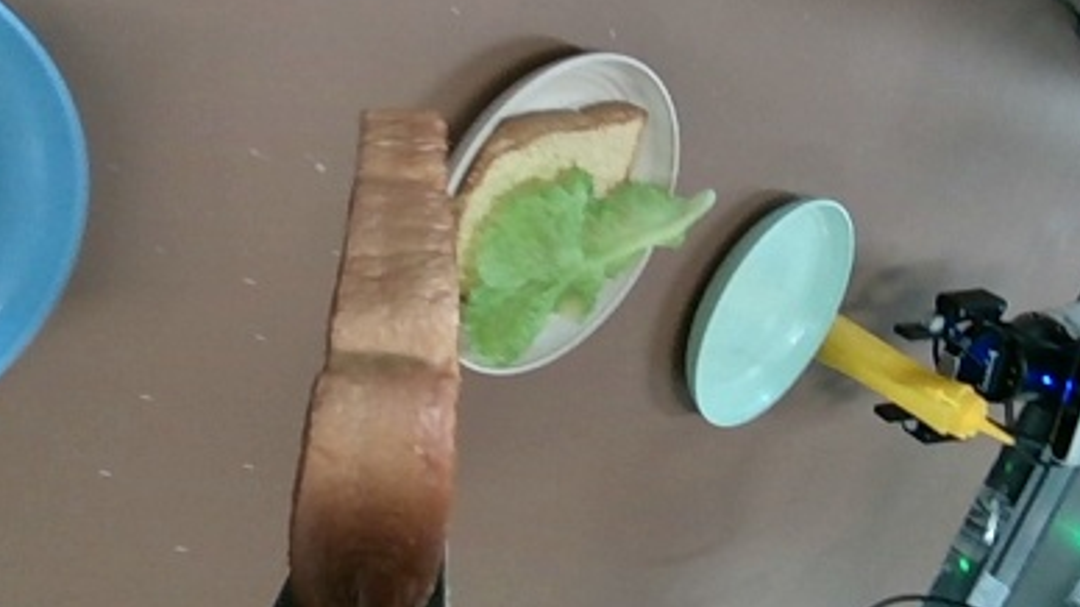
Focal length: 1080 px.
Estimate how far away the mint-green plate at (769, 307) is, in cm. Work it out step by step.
Real size: about 19.7 cm
Edges: (711, 421), (823, 197)
Size in the image = sqrt((823 - 711)^2 + (421 - 197)^2) = 250 px
Distance from the camera = focal length * real size / size in the image = 1080 * 19.7 / 250 = 85.1 cm
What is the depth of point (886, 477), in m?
1.28
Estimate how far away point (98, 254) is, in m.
0.46
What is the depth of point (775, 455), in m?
1.03
